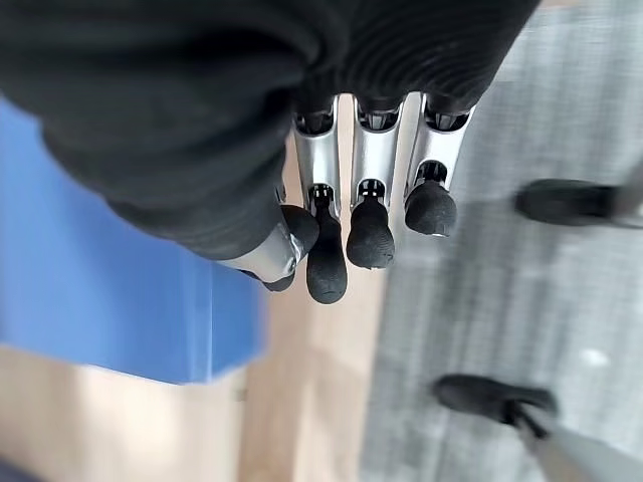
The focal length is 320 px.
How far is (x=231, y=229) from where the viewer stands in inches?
2.69

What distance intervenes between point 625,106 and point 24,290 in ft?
2.31

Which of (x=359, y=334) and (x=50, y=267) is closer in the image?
(x=50, y=267)

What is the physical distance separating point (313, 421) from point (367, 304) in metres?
0.24

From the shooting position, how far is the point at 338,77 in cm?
7.1

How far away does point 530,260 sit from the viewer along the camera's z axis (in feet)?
1.64

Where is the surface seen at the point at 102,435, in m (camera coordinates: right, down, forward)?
(-0.128, 0.113, 0.198)

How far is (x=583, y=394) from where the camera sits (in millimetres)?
487

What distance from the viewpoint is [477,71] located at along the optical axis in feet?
0.25

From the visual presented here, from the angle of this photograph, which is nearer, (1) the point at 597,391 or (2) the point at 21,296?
(2) the point at 21,296

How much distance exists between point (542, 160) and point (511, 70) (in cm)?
14.7

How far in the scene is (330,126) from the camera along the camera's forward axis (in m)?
0.13

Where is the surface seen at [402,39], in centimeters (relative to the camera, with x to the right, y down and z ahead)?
(1.8, -4.1, 6.0)

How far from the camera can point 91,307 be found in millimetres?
148

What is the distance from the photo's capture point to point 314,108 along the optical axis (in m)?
0.11

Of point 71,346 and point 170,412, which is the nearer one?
point 71,346

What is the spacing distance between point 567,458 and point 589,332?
0.24m
